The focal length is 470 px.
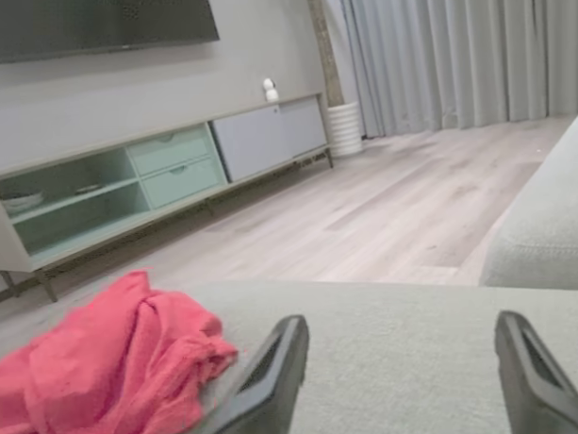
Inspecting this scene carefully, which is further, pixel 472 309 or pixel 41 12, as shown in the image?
pixel 41 12

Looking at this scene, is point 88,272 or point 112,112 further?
point 112,112

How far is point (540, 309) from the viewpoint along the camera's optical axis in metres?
0.32

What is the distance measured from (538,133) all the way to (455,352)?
9.862 feet

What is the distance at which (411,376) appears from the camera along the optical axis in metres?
0.28

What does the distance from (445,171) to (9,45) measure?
77.05 inches

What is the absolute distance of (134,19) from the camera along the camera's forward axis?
2.63 m

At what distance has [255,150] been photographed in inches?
109.06

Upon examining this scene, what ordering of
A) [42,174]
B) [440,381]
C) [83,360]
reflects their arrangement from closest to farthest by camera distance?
[440,381] < [83,360] < [42,174]

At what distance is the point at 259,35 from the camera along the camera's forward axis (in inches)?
133.70

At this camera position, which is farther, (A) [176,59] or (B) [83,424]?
(A) [176,59]

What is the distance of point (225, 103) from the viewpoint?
123.93 inches

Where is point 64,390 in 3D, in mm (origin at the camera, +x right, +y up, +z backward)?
(-142, -112, -321)

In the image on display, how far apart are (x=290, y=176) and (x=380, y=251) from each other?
187.6 cm

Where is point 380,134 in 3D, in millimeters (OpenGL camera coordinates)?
(818, 736, -4246)

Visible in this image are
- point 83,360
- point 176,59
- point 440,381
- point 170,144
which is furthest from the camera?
point 176,59

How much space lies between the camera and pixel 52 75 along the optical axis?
2.40 metres

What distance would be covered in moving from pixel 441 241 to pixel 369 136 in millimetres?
2930

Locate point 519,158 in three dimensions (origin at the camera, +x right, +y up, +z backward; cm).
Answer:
(119.3, 32.6, -232.4)

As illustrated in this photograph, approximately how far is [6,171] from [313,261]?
1123 mm

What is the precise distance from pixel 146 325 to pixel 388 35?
13.115ft

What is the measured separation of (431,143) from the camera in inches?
131.48

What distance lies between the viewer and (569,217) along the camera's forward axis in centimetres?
53.4
